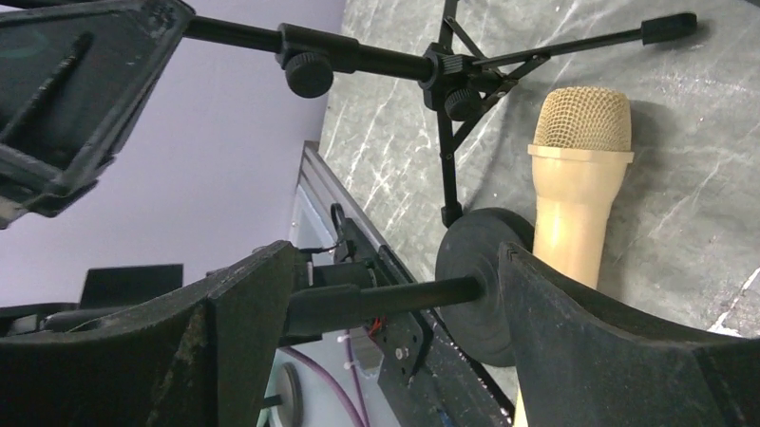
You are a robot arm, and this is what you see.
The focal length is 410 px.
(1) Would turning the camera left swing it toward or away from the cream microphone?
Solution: away from
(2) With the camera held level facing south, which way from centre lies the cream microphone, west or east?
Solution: west
